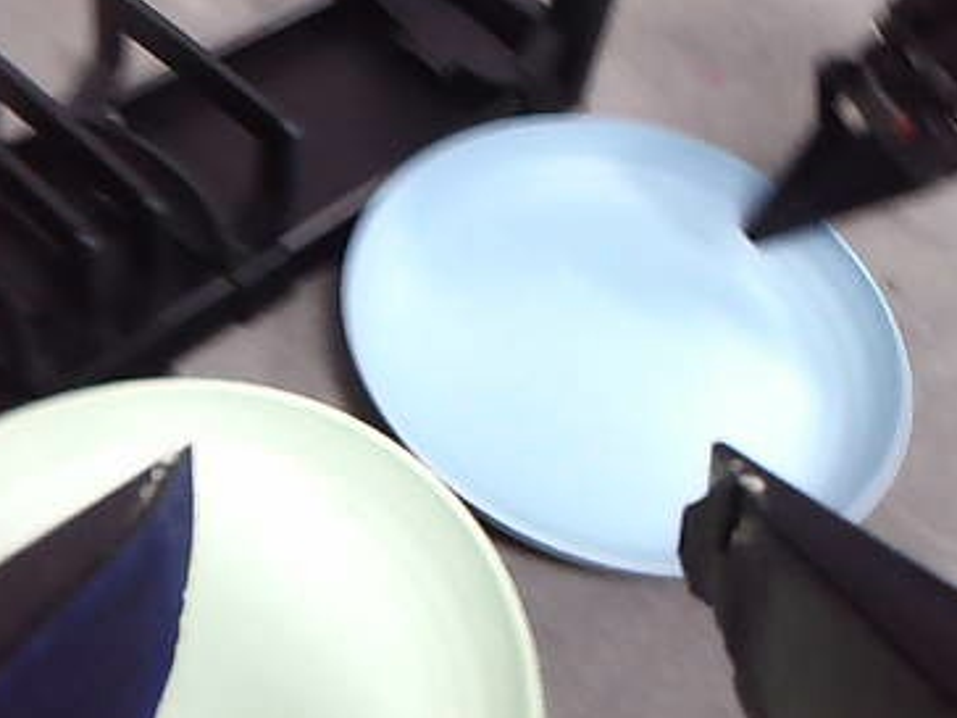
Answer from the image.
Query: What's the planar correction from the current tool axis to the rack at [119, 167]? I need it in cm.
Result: Shift 10.5 cm left and 3.7 cm down.
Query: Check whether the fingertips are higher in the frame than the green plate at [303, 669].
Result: Yes.
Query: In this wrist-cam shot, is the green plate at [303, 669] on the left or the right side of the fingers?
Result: Confirmed: left.
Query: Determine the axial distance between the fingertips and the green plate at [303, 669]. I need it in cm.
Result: Around 16.6 cm to go.
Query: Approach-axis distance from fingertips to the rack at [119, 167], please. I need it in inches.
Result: About 9.8 in along the axis.
